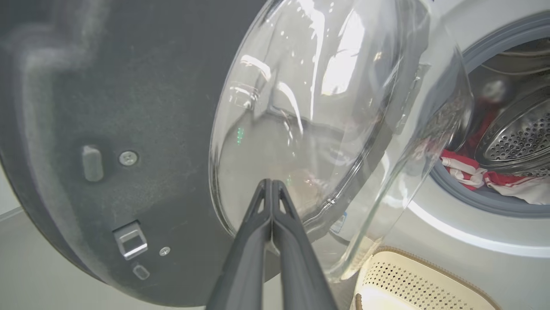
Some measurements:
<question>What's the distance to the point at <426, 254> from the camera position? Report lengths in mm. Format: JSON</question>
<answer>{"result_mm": 492}</answer>
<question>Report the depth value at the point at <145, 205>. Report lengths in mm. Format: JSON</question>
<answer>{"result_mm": 118}</answer>
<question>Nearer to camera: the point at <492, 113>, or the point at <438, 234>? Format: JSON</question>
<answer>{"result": "point at <492, 113>"}</answer>
